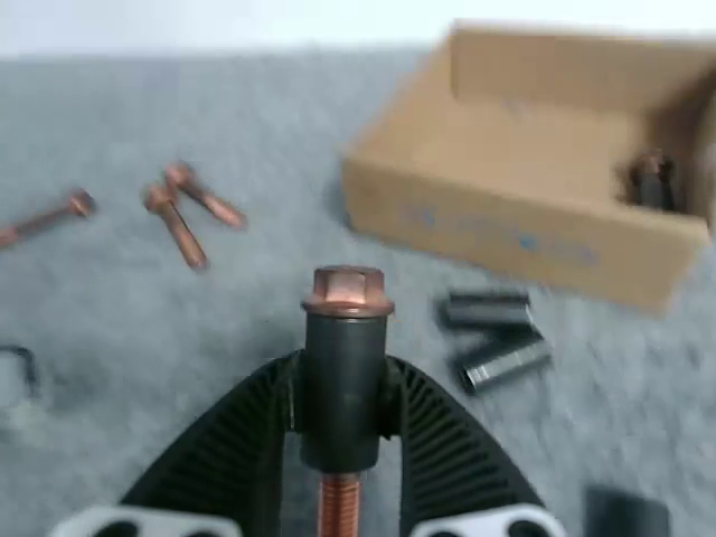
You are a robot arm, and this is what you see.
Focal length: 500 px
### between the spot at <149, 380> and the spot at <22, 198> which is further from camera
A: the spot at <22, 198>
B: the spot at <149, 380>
A

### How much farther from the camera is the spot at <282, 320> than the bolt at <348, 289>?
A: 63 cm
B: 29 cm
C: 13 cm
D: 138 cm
C

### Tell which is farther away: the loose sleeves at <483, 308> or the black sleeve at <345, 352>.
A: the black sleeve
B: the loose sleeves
B

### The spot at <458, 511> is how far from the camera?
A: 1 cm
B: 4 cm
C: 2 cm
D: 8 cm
D

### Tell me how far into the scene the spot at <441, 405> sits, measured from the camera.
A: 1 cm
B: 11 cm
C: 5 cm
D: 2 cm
B

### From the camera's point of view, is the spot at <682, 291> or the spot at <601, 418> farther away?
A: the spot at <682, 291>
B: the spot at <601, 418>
A

